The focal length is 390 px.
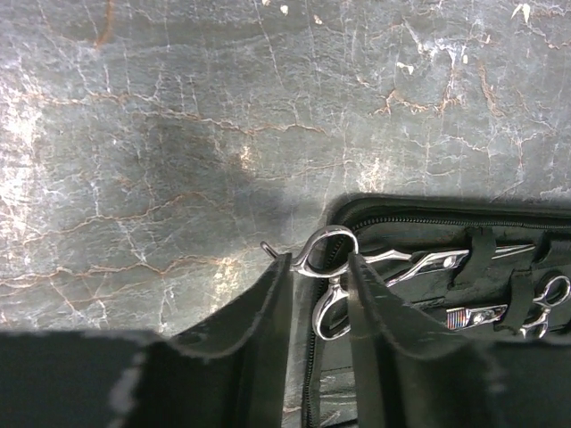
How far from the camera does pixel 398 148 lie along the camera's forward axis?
17.3cm

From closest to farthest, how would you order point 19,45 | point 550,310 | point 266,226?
point 19,45 → point 266,226 → point 550,310

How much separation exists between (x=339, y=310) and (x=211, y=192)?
0.272ft

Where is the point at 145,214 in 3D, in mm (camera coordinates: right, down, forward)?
(-50, 0, 145)

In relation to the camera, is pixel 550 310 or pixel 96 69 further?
pixel 550 310

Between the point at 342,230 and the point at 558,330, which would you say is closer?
the point at 342,230

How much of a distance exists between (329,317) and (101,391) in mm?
157

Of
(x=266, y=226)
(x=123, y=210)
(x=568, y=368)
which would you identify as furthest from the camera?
(x=266, y=226)

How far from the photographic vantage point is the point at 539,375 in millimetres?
30

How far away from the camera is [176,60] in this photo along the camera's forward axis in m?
0.13

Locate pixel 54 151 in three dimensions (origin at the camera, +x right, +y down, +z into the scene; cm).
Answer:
(-7.2, -2.0, 12.9)

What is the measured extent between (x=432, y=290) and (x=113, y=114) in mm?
166

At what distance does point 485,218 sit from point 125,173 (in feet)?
0.55

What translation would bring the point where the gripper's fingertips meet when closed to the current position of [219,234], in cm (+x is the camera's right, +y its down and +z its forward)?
(-3.9, -1.1, 0.8)

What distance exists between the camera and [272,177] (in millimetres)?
157

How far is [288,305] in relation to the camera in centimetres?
12.3

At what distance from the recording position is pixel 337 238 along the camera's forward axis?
16.9 cm

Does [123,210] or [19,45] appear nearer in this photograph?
[19,45]

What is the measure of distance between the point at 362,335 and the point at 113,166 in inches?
3.89

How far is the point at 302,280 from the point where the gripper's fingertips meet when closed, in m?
0.03

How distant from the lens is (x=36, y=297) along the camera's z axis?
14.1 cm

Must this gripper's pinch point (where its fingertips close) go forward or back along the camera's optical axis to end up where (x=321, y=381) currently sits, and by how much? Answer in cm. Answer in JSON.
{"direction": "forward", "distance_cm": 4.5}

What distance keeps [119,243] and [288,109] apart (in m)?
0.08

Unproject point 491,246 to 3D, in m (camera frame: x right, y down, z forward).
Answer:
(0.111, 0.018, 0.199)

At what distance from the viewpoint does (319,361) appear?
0.19 meters

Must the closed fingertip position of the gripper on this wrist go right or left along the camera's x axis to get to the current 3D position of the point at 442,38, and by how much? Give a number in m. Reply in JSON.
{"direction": "right", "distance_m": 0.056}

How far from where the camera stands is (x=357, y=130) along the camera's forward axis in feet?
0.54
